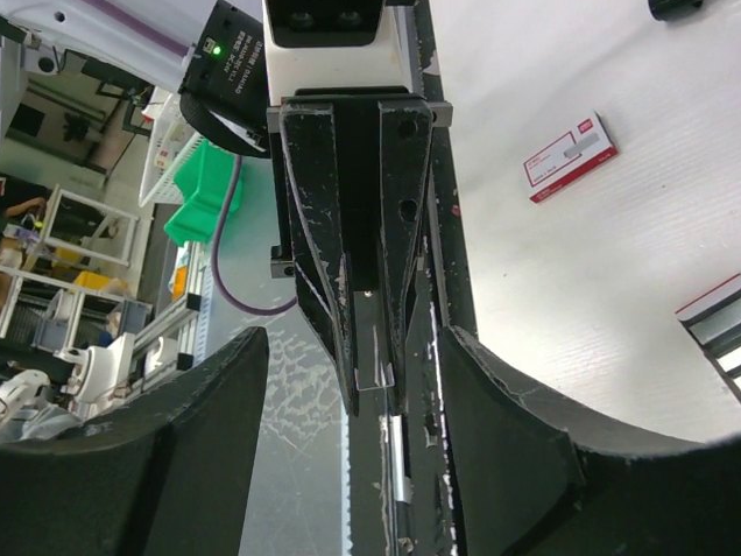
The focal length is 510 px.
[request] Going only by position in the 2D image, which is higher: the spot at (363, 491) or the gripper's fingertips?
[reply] The gripper's fingertips are higher in the 2D image.
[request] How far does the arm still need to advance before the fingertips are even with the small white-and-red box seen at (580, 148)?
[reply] I'd say 22.3 cm.
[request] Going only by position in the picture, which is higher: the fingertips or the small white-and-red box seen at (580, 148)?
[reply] In the picture, the small white-and-red box seen at (580, 148) appears higher than the fingertips.
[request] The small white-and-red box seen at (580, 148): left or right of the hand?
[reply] Right, I think.
